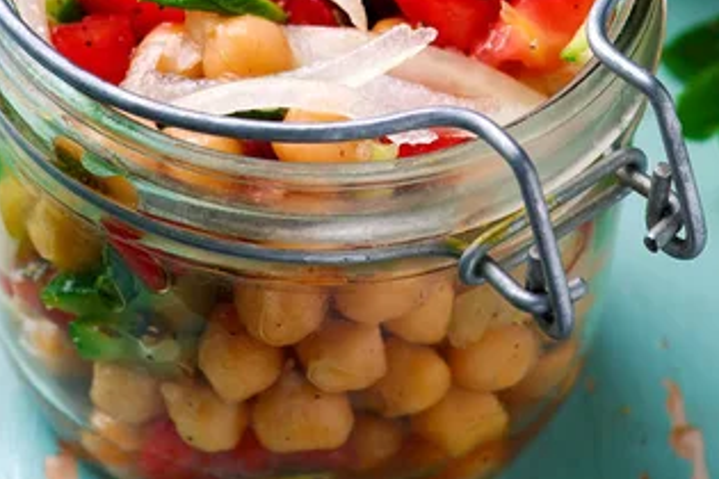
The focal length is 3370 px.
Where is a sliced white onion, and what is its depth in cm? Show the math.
Pixel: (427, 71)
Endpoints: (288, 30), (542, 101)
Apparent size = sqrt((542 - 288)^2 + (101 - 30)^2) = 264 px
True size: about 3.6 cm
Depth = focal length * true size / apparent size = 3370 * 3.6 / 264 = 46.0 cm
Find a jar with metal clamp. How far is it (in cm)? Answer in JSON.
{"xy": [270, 245], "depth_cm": 44.5}
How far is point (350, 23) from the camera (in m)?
0.477
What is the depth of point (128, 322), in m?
0.463
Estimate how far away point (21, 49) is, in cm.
44.9
